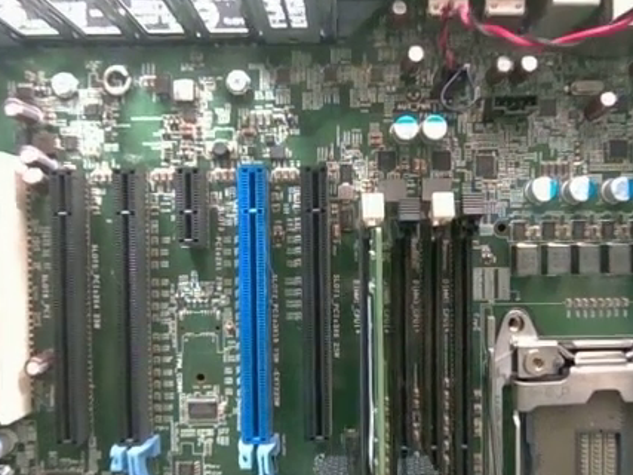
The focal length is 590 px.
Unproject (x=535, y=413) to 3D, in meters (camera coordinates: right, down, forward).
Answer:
(0.074, 0.060, 0.192)

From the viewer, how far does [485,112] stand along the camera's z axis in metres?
0.196

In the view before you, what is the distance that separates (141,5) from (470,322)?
0.142 metres

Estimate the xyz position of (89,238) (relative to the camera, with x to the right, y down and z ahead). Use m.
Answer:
(-0.077, 0.000, 0.201)

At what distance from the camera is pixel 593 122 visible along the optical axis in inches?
7.74

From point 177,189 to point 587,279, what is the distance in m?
0.142

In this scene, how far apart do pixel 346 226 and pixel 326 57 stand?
58mm

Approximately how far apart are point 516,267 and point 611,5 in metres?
0.084

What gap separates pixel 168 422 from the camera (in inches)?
7.86

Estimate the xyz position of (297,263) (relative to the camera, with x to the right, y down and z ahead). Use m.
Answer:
(-0.006, 0.009, 0.199)

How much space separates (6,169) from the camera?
192mm

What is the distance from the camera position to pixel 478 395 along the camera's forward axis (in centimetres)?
19.4

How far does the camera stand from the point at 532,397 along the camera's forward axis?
18.6 cm

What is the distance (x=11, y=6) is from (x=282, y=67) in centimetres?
8.3

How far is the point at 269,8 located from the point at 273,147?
45mm

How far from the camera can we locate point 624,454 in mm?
190

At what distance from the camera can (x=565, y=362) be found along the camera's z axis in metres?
0.192

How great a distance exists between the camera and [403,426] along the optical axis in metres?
0.193
